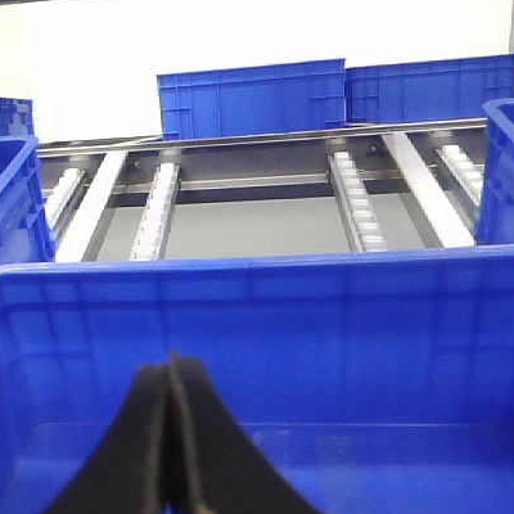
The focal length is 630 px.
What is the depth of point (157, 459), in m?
0.083
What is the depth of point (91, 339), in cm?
50.0
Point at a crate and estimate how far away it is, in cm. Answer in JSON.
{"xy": [282, 97], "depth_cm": 131.4}
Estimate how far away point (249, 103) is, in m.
1.324
